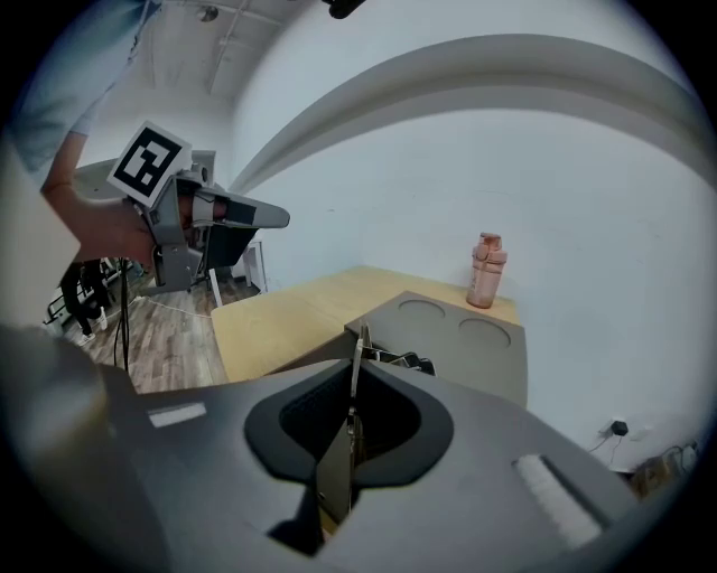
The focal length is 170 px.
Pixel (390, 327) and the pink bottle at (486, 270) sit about 297 mm from each other.
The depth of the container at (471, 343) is 200 mm.
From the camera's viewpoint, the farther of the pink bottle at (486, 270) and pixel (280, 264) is pixel (280, 264).
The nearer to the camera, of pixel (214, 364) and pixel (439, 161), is pixel (439, 161).
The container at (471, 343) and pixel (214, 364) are 1543 mm apart.
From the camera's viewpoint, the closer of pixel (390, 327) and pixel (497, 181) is pixel (390, 327).
